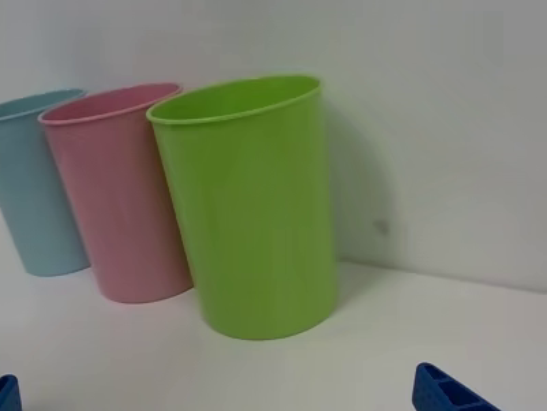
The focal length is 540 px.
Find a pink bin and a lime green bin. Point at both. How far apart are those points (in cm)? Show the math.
Pink bin: at (111, 169), depth ≈ 54.9 cm
Lime green bin: at (250, 185), depth ≈ 44.9 cm
Gap in the image plane ≈ 13.7 cm
Depth gap = 54.9 − 44.9 = 10.0 cm
Distance = √(gap in the image plane² + depth gap²) = √(13.7² + 10.0²) = 17.0 cm
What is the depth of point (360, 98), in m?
0.529
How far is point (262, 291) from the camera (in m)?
0.493
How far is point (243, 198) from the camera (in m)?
0.455
